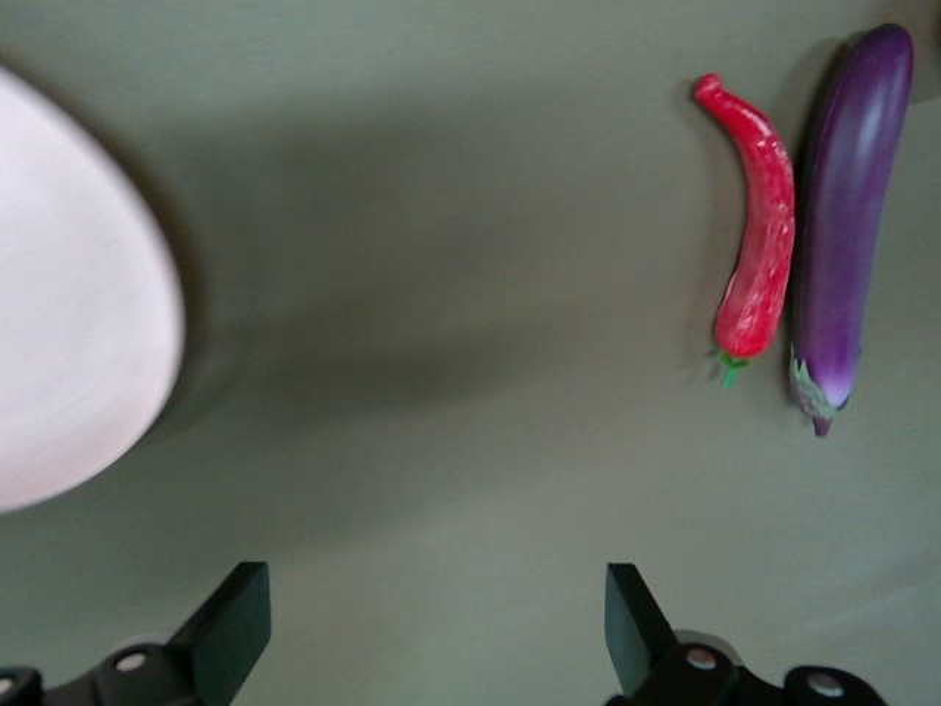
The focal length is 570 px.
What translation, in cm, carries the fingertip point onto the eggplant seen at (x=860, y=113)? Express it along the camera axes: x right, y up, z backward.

[20.0, 18.3, -11.4]

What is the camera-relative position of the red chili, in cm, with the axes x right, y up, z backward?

[15.8, 2.7, -32.4]

